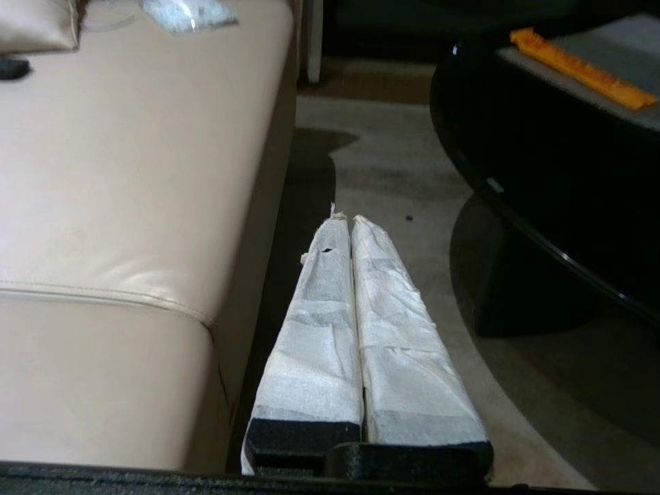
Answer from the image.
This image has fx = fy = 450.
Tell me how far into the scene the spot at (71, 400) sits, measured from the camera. 317 mm.
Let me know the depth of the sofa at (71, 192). 479 mm.
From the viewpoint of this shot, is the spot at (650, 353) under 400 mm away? No.
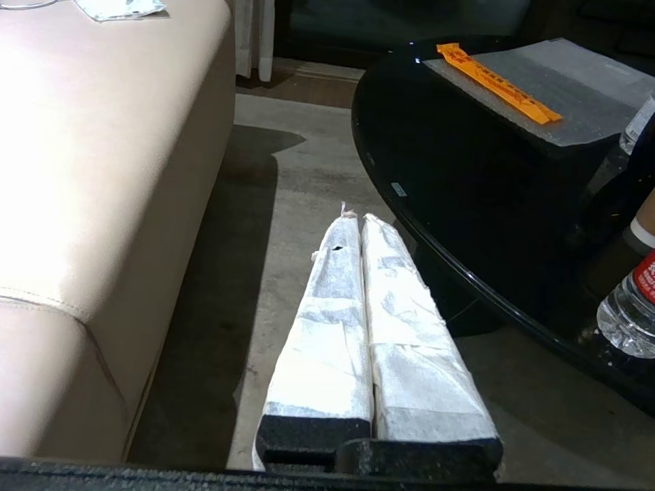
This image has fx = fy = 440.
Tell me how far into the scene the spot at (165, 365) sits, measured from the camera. 788 mm.
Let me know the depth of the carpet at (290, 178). 1224 mm.
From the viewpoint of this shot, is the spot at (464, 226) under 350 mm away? No.
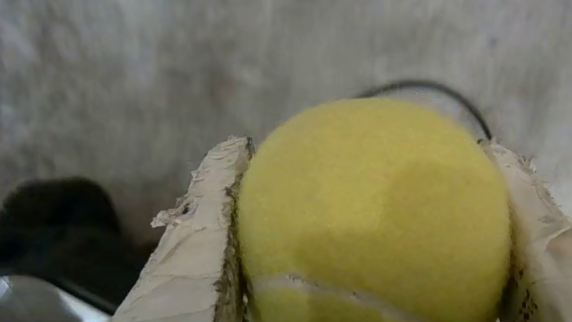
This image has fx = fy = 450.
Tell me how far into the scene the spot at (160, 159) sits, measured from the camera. 545 mm.
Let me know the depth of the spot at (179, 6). 495 mm.
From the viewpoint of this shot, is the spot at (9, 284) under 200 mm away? No.
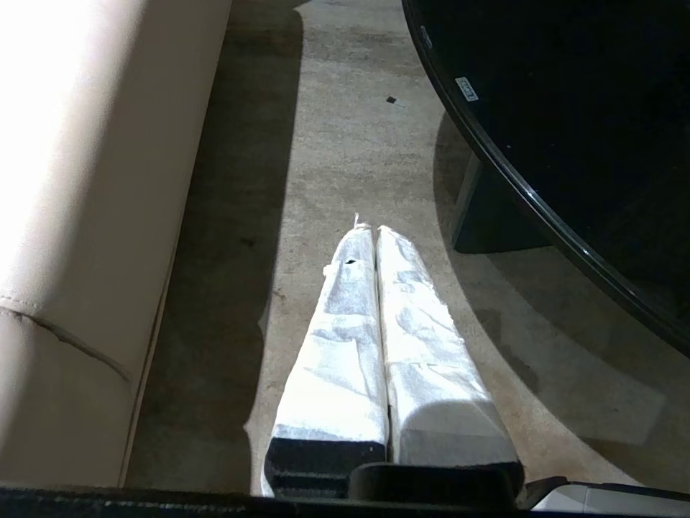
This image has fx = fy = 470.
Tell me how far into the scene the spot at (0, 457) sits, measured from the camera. 256 mm.
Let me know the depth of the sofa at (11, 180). 312 mm.
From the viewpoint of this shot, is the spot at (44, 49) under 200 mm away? No.
